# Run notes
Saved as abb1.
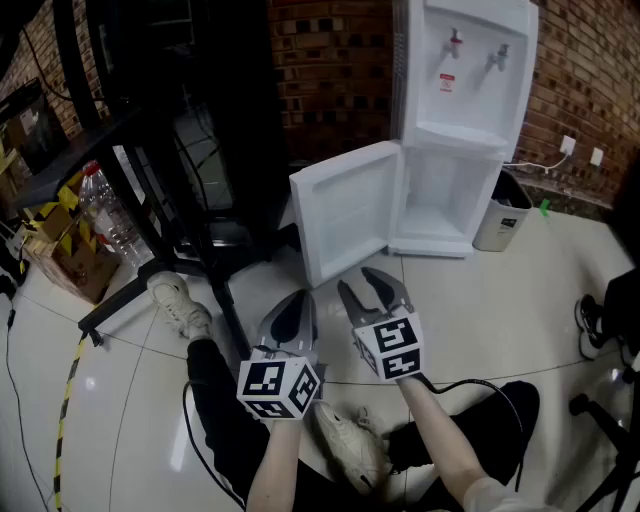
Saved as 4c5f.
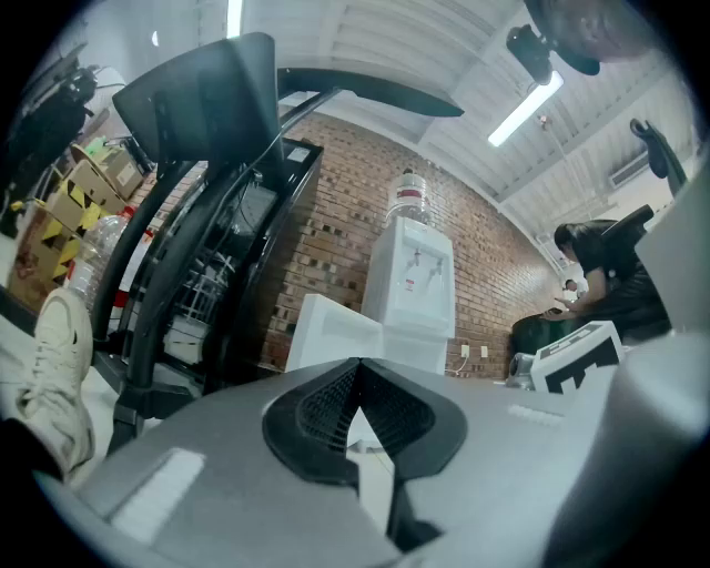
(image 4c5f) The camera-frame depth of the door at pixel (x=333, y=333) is 336 millimeters.
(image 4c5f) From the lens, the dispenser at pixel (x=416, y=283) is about 591 millimeters away.
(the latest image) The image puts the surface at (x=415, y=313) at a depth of 492 millimeters.
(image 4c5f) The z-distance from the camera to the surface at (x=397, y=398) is 72 millimeters.
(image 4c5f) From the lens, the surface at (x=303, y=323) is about 270 millimeters away.
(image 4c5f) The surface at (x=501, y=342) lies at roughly 1184 millimeters from the camera.
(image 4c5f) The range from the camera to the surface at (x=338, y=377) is 84 millimeters.
